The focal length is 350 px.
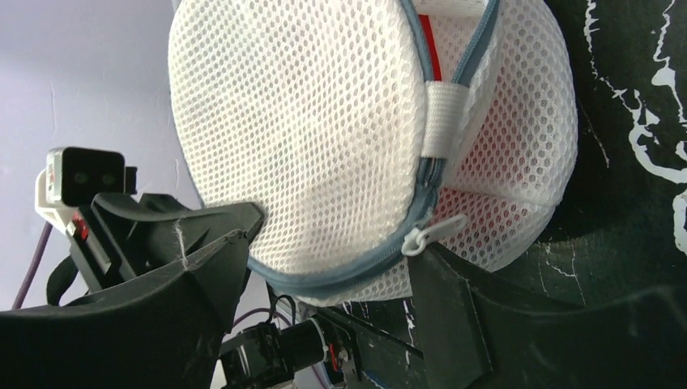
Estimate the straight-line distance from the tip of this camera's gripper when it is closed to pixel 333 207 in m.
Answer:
0.014

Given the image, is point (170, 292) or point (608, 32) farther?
point (608, 32)

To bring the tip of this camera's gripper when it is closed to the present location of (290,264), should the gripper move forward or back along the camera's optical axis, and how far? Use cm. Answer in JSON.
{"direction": "forward", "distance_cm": 1.9}

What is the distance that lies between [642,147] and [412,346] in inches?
9.83

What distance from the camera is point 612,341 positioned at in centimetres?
4.1

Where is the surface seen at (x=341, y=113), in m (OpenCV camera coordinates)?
(-0.001, -0.034, 0.141)

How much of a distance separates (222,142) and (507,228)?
0.148 metres

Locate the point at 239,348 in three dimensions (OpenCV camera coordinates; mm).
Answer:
(-137, 196, 456)

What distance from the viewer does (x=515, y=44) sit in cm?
13.5

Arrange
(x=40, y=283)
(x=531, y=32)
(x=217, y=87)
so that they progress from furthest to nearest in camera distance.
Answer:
(x=40, y=283)
(x=217, y=87)
(x=531, y=32)

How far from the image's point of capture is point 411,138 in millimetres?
120

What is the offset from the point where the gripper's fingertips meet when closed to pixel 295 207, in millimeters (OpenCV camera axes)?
(-15, -13, 18)

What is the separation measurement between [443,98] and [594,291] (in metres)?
0.133

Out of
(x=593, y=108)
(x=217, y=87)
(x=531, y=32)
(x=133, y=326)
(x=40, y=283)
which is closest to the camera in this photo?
(x=133, y=326)

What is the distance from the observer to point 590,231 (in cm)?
16.8

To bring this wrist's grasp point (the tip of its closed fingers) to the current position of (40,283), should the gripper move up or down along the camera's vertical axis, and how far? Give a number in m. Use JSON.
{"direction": "down", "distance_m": 0.132}

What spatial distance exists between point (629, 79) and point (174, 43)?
0.697 feet

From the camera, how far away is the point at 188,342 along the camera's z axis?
89 mm

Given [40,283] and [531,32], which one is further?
[40,283]

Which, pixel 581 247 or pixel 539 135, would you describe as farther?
pixel 581 247

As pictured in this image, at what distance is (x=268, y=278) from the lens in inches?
6.88

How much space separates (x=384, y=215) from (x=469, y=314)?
0.061 metres

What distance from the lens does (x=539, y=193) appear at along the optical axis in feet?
0.465

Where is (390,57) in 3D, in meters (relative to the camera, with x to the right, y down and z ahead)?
(0.016, -0.049, 0.121)

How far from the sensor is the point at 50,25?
64.3cm

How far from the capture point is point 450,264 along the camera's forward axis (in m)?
0.101

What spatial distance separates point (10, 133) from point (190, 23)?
669mm
